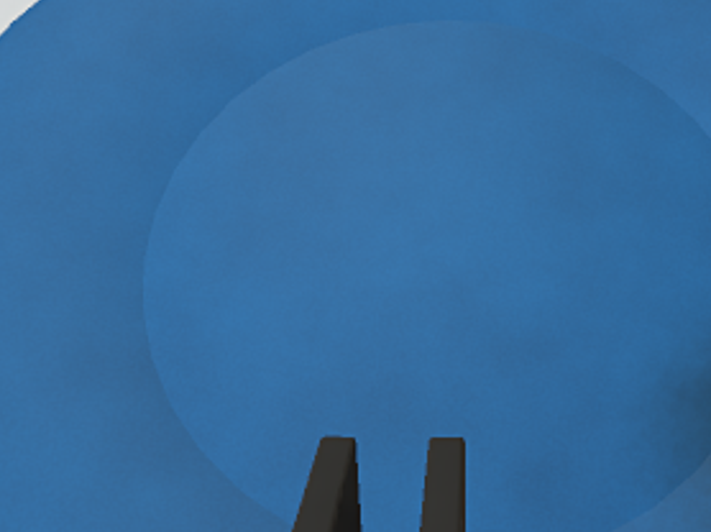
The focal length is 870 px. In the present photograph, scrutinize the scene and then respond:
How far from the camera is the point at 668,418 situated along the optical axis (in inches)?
7.07

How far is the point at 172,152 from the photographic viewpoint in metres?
0.224

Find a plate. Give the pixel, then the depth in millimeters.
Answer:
(487, 259), 202 millimeters

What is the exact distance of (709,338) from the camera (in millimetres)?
188

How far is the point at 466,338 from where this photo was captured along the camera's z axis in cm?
19.3

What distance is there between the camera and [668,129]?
217 millimetres
